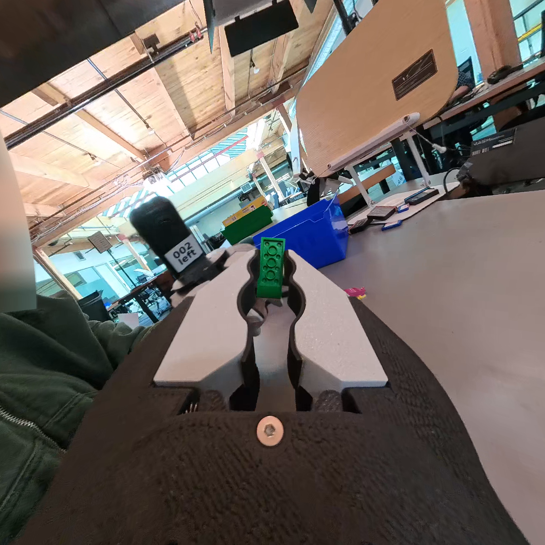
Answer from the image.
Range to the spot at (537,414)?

4.8 inches.

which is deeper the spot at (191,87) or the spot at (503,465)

The spot at (191,87).

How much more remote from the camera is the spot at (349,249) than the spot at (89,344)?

4.9 inches.

